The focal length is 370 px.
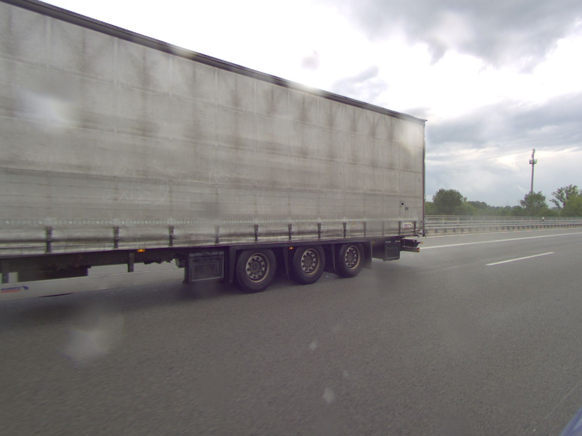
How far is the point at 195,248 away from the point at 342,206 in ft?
11.1

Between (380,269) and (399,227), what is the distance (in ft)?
3.77

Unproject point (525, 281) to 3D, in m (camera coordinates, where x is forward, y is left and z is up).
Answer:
(7.95, -5.05, -1.31)

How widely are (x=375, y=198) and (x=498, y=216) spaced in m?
32.2

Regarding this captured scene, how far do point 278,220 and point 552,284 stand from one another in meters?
5.78

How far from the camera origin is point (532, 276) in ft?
28.0

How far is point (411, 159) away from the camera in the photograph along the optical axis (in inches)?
391

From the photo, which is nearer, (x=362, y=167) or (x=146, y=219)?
(x=146, y=219)

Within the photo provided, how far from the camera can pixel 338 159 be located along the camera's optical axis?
810 cm

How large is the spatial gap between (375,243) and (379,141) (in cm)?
240

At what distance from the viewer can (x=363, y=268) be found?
28.5ft

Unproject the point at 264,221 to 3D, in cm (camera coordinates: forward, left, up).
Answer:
(688, 47, -5)

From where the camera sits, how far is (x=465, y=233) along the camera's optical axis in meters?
25.7

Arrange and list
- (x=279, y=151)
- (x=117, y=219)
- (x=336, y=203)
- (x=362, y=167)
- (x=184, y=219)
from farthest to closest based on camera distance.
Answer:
(x=362, y=167), (x=336, y=203), (x=279, y=151), (x=184, y=219), (x=117, y=219)

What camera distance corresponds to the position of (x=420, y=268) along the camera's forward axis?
9718 millimetres

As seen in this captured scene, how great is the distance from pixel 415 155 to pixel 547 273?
424 centimetres

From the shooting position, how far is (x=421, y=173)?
10215 millimetres

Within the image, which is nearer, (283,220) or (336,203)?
(283,220)

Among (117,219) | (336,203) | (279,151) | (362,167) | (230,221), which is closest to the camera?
(117,219)

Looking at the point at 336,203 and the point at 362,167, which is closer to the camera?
the point at 336,203

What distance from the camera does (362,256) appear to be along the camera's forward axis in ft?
28.9

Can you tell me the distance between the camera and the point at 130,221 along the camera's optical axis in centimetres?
540

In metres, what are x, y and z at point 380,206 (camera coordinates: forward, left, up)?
(9.08, -2.19, 0.27)
